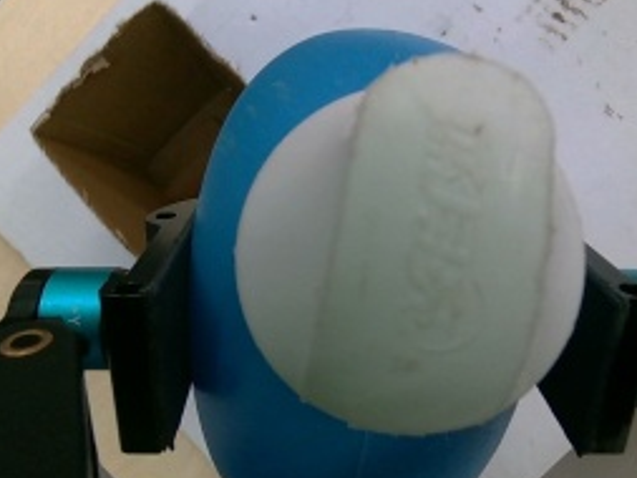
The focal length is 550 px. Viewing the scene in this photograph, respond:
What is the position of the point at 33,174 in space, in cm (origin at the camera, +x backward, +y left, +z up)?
(-43.9, 23.2, 5.3)

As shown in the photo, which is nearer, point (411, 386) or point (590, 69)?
point (411, 386)

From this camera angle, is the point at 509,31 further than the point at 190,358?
Yes

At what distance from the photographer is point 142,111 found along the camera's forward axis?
36.2cm

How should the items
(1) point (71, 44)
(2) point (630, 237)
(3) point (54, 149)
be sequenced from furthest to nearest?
1. (1) point (71, 44)
2. (2) point (630, 237)
3. (3) point (54, 149)

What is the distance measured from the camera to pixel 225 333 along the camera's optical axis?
0.280 ft

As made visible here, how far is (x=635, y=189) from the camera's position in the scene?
0.414 meters

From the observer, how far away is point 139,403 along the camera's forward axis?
3.20 inches

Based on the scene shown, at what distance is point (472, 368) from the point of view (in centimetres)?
6.3

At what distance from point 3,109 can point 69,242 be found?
127 millimetres

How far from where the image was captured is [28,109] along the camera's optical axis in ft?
1.446

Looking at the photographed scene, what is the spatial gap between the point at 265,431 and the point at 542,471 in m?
0.406

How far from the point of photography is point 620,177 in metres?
0.414

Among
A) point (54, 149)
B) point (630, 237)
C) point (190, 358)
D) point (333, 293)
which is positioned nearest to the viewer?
point (333, 293)

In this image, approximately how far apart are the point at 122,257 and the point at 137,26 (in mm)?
200

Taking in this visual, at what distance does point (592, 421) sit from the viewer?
3.36 inches

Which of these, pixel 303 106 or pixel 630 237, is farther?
pixel 630 237

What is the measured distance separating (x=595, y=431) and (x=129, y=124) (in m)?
0.340

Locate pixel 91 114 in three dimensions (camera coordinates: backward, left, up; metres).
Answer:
(-0.316, 0.133, 0.073)

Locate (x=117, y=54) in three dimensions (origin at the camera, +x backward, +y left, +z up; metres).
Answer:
(-0.295, 0.111, 0.102)

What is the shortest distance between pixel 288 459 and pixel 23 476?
43 millimetres

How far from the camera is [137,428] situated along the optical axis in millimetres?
83
